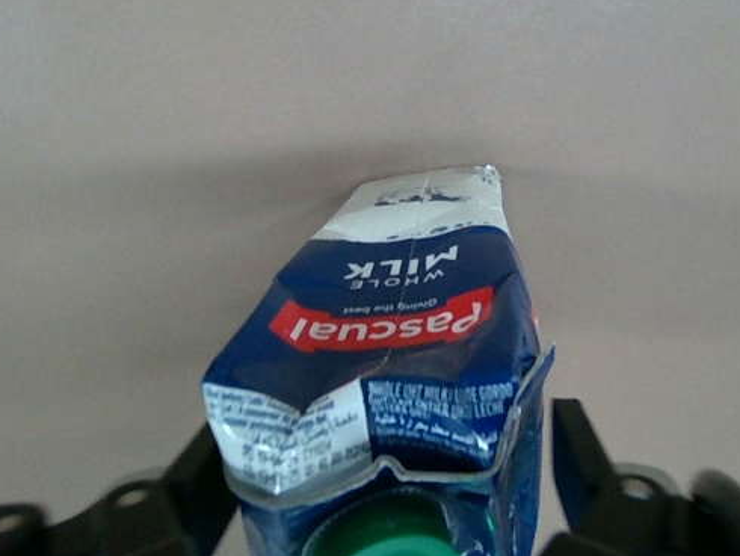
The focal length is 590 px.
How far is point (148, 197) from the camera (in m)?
0.305
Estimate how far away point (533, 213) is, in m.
0.307
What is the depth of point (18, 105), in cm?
29.3
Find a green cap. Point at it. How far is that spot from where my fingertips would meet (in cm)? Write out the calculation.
Where the fingertips would meet: pixel (399, 414), depth ≈ 16.4 cm
Green cap: pixel (396, 525), depth ≈ 11.4 cm
Forward = object depth - fingertip depth = 11.4 - 16.4 = -5.0 cm
Right of the fingertips ≈ 0.3 cm
Down from the fingertips ≈ 0.4 cm
Straight-line distance = sqrt(forward^2 + right^2 + down^2) = sqrt((-5.0)^2 + 0.3^2 + 0.4^2) = 5.0 cm
